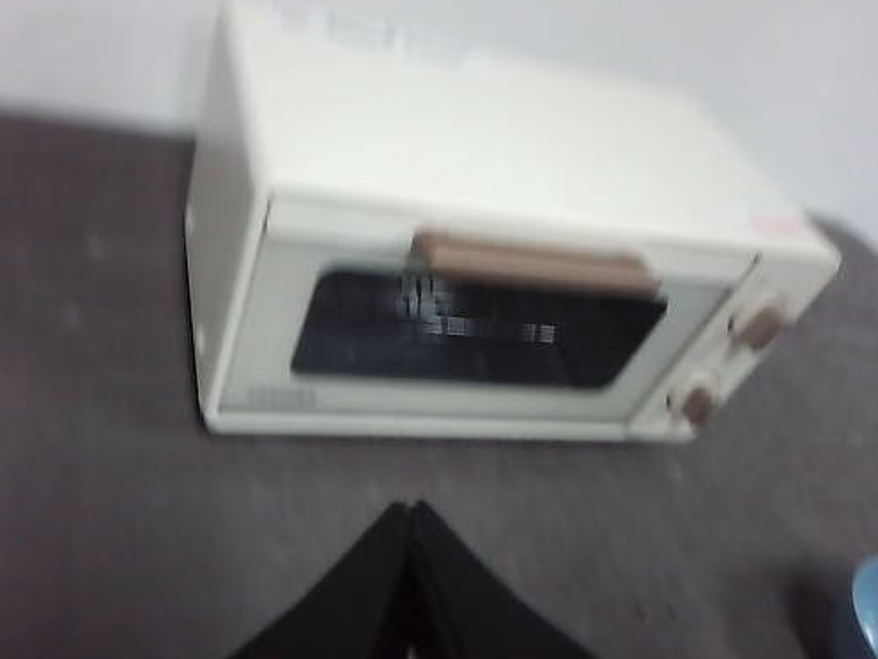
fingertips to the oven @ (484, 259) = 271 mm
